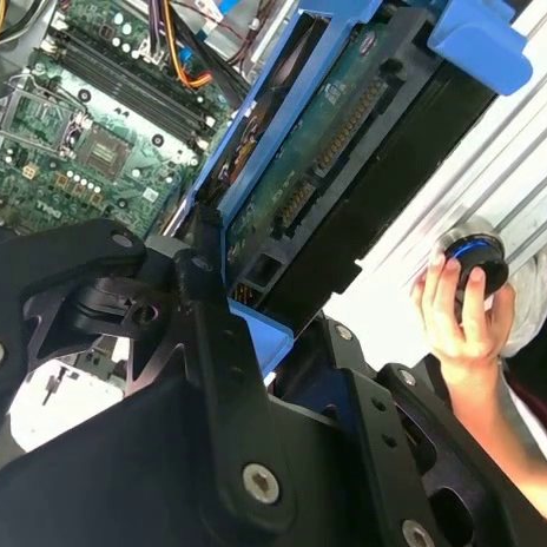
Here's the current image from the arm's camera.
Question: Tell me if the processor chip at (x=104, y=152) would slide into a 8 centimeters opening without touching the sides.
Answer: Yes.

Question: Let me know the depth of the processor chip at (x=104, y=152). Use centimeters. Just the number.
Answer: 44.0

